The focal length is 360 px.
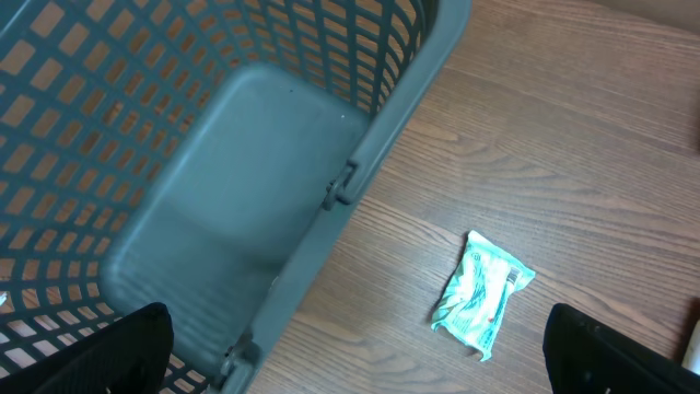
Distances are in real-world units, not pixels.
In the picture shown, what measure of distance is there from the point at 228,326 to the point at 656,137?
586mm

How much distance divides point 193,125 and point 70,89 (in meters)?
0.159

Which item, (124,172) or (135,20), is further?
(124,172)

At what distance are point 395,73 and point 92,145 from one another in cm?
30.6

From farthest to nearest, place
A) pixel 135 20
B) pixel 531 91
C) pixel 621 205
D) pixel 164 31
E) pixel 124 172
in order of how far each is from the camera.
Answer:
pixel 531 91, pixel 621 205, pixel 124 172, pixel 164 31, pixel 135 20

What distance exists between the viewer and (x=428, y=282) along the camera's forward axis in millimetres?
436

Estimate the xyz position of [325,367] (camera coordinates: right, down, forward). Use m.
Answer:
(-0.032, 0.203, 0.427)

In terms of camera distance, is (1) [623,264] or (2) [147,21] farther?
(1) [623,264]

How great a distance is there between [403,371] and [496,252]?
17.9 cm

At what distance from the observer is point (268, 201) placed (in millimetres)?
453

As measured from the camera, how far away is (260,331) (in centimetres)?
17.4

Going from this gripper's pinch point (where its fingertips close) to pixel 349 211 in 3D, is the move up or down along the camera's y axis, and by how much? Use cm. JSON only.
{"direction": "up", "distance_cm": 2.7}

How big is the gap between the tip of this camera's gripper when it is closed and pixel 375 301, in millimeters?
355

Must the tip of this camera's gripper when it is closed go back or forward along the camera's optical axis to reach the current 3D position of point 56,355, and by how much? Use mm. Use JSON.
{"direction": "back", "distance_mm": 29}

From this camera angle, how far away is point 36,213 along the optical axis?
0.334 meters

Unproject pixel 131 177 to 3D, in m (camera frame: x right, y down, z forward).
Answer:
(-0.260, -0.024, 0.417)

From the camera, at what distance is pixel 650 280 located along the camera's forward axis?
415 millimetres

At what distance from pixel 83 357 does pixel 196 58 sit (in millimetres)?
413

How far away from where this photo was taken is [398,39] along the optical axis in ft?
0.896

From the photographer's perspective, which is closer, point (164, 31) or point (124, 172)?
point (164, 31)

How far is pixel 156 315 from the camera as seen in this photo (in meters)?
0.089

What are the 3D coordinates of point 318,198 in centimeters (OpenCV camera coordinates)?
(-4.2, 0.0, 45.0)

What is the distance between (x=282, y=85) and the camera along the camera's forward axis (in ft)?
1.567

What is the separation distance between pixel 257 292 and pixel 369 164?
31.0cm

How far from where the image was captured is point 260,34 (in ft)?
1.368

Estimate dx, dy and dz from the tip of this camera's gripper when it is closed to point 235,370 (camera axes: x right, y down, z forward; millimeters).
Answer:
(-53, 47, 70)

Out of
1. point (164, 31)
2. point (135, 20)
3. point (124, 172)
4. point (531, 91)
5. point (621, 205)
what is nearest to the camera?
point (135, 20)
